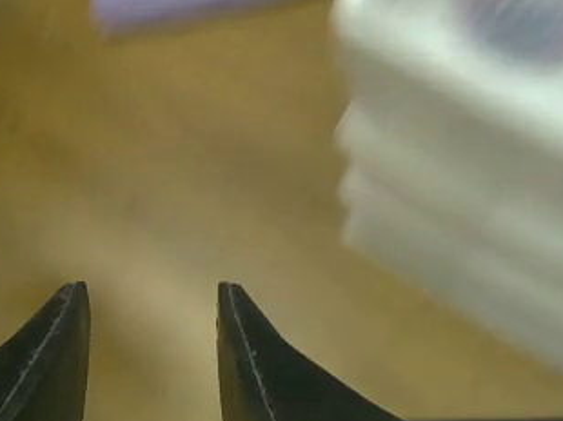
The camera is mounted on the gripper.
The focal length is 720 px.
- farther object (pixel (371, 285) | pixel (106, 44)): Pixel (106, 44)
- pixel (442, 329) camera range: 417 mm
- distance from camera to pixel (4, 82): 500 mm
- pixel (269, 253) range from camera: 440 mm
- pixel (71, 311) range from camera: 122 mm
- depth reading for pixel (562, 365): 403 mm
